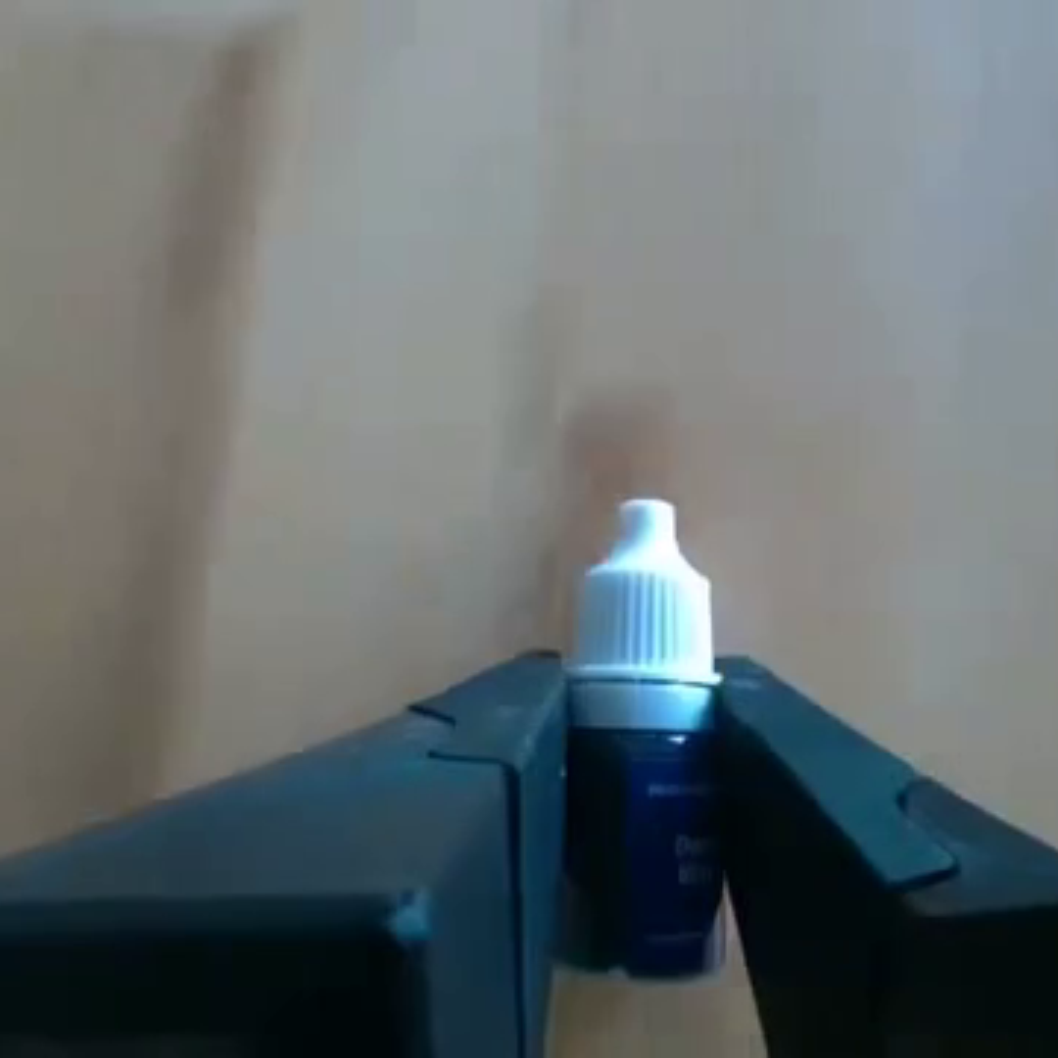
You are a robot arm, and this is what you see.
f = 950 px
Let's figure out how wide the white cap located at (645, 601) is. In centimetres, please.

about 1.3 cm

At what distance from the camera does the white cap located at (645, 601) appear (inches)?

about 3.7 in

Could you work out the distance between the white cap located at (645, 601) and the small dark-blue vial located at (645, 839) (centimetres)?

about 2.3 cm

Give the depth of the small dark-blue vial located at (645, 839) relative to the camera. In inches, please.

about 3.5 in

